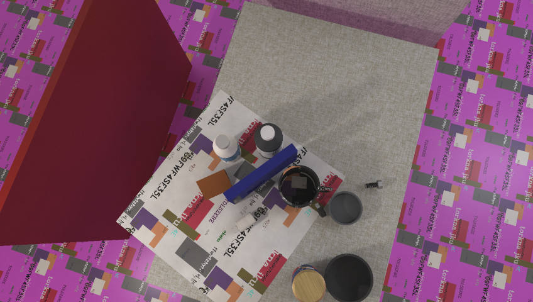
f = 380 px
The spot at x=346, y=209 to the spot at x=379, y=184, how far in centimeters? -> 9.7 cm
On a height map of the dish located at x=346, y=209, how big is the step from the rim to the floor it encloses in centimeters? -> 1.9 cm
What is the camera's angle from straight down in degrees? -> 12°
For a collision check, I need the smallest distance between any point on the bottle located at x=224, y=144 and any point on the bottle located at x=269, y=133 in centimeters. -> 4.0 cm
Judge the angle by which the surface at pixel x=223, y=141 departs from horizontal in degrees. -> 0°
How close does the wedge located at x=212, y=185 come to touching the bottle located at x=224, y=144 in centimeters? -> 2.0 cm
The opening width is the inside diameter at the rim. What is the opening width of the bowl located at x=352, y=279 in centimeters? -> 9.4 cm
